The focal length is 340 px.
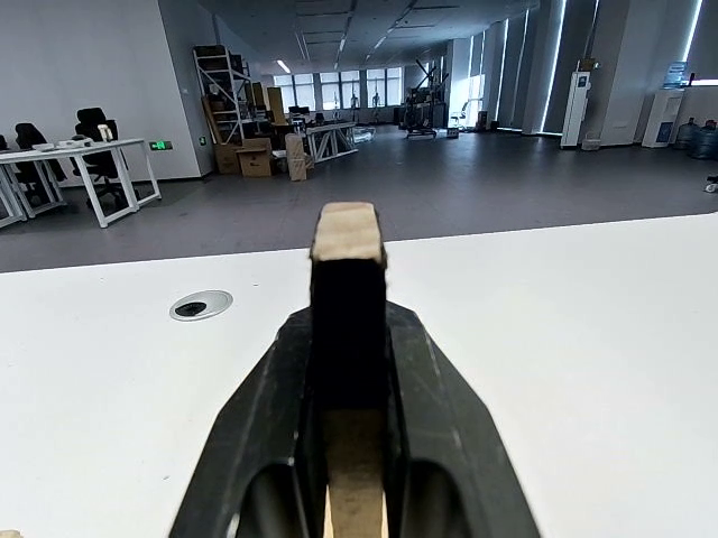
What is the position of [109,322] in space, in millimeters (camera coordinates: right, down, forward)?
(-232, 30, 322)

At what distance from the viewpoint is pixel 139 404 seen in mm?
227

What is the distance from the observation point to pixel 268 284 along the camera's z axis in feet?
1.22

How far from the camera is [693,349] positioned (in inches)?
9.61

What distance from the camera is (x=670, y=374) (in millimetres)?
224

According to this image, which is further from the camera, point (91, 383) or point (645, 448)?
point (91, 383)

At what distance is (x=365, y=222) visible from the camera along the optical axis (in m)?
0.07

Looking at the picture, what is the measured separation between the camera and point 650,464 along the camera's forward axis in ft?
0.56

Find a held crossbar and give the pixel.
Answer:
(347, 230)

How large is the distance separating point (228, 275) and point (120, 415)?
7.94 inches

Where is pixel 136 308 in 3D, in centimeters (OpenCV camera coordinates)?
(-21.8, 1.8, 34.0)

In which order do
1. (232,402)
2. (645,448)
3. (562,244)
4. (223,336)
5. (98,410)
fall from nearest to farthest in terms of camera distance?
1. (232,402)
2. (645,448)
3. (98,410)
4. (223,336)
5. (562,244)

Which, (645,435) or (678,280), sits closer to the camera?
(645,435)

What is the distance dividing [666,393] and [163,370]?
0.34 m

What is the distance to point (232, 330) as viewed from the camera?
298mm

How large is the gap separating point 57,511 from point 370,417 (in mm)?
200

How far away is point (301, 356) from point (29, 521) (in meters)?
0.20

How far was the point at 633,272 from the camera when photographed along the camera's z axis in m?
0.35
